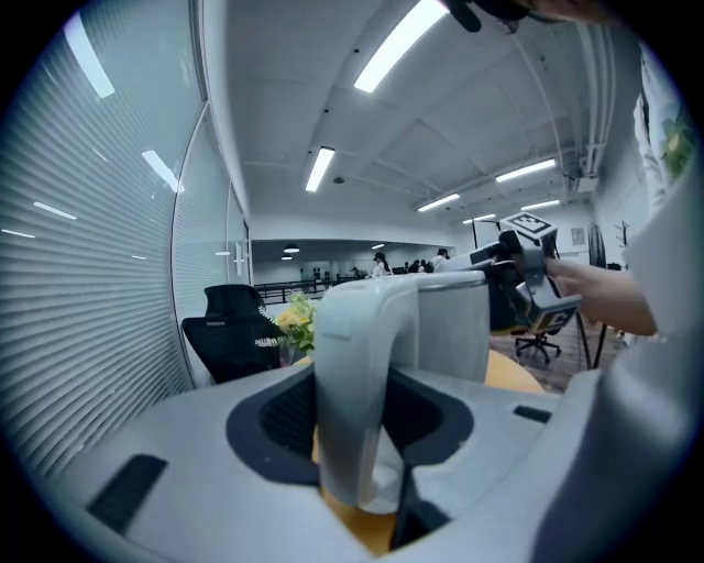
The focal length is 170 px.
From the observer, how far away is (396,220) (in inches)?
175.91

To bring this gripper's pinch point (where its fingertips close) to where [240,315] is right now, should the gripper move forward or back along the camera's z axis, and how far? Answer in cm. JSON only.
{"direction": "forward", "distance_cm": 52.9}

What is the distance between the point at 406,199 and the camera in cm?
447.0

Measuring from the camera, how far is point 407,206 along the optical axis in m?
4.525

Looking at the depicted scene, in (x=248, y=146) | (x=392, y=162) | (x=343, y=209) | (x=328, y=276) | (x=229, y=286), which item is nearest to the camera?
(x=229, y=286)

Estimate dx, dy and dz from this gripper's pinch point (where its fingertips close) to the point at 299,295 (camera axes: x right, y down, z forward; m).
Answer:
(-0.117, -0.023, 0.233)

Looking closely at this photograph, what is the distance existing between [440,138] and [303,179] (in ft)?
9.441

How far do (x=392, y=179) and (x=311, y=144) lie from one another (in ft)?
7.095

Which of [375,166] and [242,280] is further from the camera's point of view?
[375,166]

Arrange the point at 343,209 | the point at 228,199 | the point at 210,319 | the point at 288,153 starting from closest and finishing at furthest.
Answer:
the point at 210,319
the point at 228,199
the point at 288,153
the point at 343,209

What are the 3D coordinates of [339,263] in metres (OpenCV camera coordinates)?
(-0.366, -0.563, 5.158)

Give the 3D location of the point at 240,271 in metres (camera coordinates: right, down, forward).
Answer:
(-1.579, -0.146, 2.110)

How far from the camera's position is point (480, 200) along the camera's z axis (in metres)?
4.257

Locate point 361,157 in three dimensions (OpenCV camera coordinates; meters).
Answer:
(0.212, -2.535, 2.930)

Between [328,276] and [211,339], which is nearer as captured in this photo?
[211,339]

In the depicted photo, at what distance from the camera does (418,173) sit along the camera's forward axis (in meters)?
3.423

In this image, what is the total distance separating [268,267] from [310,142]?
349.9 centimetres

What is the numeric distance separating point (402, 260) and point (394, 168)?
274.0cm

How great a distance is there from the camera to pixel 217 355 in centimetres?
63.0

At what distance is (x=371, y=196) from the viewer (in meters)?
4.053

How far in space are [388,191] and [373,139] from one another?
1934 mm

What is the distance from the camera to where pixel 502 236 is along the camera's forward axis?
6.93 inches

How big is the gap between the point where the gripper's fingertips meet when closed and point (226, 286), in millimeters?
807

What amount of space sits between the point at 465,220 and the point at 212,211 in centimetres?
673.0

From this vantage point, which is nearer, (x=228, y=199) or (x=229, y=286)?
(x=229, y=286)

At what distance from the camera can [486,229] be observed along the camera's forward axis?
1.636 m

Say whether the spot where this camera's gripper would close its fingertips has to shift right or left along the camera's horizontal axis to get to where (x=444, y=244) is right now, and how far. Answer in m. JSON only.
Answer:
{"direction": "right", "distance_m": 3.369}
